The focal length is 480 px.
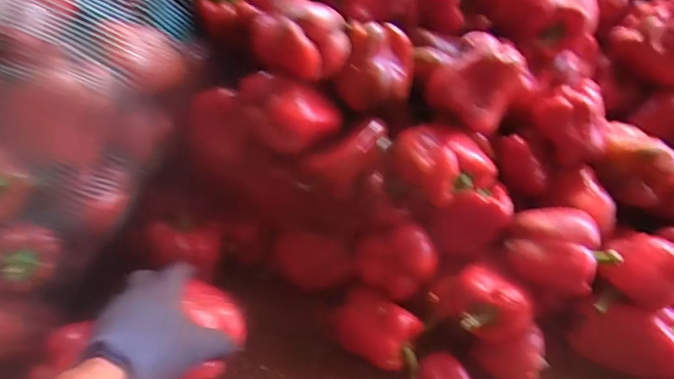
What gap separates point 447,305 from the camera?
0.58 meters

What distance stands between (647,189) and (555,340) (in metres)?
0.21

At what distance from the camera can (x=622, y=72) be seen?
62.8cm

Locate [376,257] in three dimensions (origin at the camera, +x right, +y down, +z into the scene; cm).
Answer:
(4.8, 8.4, 58.9)

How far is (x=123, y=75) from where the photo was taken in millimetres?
502

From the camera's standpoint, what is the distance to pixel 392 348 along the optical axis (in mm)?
585

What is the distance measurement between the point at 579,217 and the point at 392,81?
0.26 metres

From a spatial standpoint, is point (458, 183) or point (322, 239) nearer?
point (458, 183)

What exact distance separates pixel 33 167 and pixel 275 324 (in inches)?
12.79

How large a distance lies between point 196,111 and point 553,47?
45.9 cm

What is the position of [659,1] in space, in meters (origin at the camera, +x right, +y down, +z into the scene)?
(0.407, -0.237, 0.604)

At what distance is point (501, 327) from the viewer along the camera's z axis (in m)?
0.52

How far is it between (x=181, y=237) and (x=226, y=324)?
0.15 metres

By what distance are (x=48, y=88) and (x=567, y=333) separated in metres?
0.61

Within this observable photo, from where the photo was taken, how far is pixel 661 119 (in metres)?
0.60

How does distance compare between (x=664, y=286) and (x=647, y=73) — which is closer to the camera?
(x=664, y=286)

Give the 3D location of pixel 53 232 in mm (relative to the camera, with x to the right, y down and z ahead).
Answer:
(-291, 44, 492)

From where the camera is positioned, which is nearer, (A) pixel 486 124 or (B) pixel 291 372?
(A) pixel 486 124

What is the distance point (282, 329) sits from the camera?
24.01 inches

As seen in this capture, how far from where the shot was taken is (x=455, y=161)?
498 millimetres

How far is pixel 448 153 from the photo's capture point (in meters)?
0.50
